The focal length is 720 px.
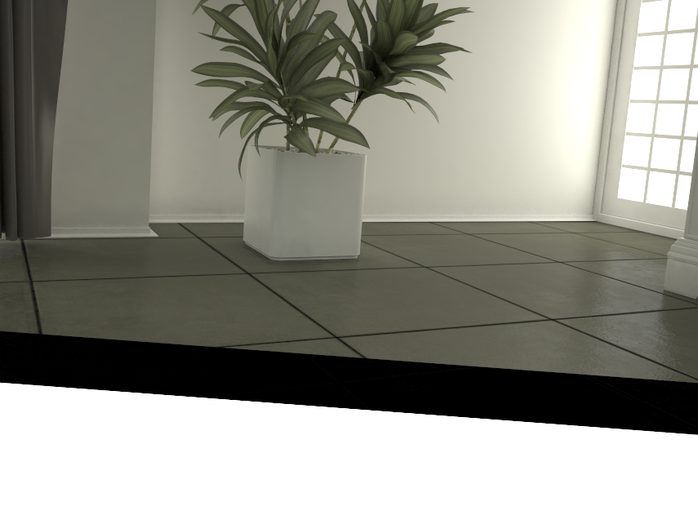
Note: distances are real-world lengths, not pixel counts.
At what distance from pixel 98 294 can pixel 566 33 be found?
2.81 meters

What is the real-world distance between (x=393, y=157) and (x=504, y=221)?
73 centimetres

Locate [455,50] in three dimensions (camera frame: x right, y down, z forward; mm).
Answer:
(358, -708, 2367)

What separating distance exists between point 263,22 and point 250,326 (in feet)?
3.19

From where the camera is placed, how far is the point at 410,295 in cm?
202

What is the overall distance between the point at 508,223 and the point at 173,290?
2.16 meters

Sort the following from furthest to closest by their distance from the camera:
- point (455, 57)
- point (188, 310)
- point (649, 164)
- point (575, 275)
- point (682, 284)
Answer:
point (649, 164), point (455, 57), point (575, 275), point (682, 284), point (188, 310)

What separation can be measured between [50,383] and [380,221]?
80.1 inches

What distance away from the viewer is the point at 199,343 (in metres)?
1.49

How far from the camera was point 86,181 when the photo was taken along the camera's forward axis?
2.48 m

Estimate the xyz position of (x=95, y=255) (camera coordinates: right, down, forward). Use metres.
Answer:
(-0.78, -0.02, 2.23)

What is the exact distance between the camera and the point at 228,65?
2.10 meters

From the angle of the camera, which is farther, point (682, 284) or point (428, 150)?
point (428, 150)

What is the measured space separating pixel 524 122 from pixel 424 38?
1330 millimetres

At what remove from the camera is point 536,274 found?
2.42 m

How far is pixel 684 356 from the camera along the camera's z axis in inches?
64.5

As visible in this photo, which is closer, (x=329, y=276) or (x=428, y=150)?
(x=329, y=276)

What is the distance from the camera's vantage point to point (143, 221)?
8.51 ft

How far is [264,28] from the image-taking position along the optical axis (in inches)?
82.9

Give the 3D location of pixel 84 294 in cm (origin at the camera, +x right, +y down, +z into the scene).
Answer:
(-65, 8, 179)

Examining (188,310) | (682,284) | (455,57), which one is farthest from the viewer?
(455,57)

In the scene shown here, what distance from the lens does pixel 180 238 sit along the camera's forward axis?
2.59m

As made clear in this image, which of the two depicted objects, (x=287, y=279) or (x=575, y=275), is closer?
(x=287, y=279)
